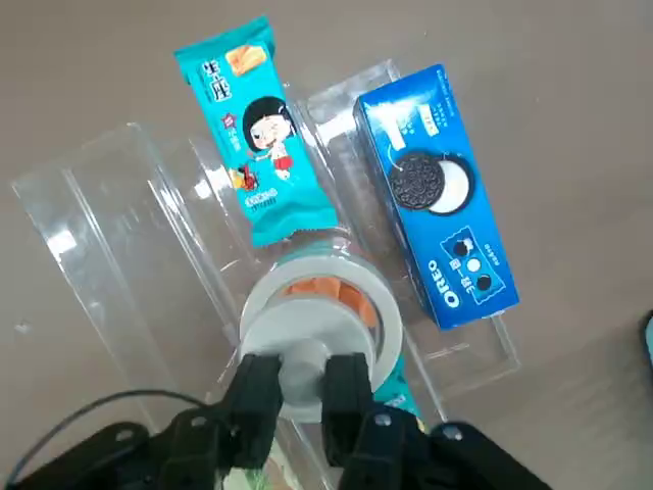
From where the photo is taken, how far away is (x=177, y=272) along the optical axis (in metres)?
0.36

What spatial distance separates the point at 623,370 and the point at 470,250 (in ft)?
0.81

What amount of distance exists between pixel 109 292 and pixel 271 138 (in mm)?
247

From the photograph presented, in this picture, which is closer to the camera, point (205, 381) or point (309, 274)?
point (309, 274)

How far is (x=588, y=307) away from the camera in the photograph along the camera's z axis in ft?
1.22

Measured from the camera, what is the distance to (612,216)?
0.36 m

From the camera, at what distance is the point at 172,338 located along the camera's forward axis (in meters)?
0.37

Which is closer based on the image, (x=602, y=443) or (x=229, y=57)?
(x=229, y=57)

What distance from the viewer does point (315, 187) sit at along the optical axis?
229 millimetres

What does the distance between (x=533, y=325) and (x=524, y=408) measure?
3.39 inches

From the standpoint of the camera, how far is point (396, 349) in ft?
0.63

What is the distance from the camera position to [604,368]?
0.38 m

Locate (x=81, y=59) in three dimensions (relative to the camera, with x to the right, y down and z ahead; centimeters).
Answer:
(-21.3, -16.2, 33.5)

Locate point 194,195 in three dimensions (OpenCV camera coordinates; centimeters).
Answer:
(-12.1, -4.8, 35.2)

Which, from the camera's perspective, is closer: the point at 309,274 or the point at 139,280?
the point at 309,274

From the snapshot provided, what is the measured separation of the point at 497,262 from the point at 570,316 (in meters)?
0.16

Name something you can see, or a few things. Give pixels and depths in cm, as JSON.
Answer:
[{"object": "metal lid", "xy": [307, 342], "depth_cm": 15.1}]

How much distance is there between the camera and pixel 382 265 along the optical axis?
1.191ft
